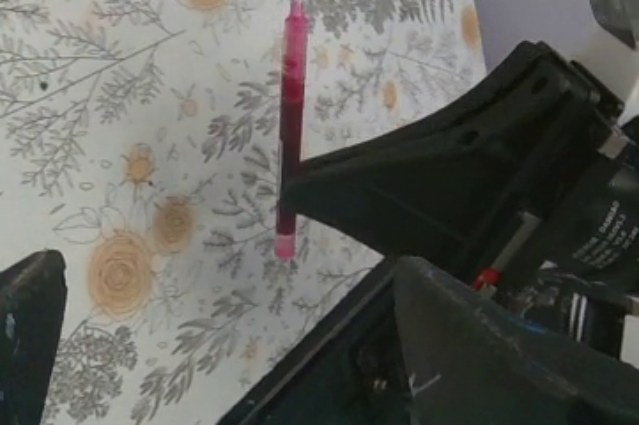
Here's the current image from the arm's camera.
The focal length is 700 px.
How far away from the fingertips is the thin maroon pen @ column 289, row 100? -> roughly 14.4 cm
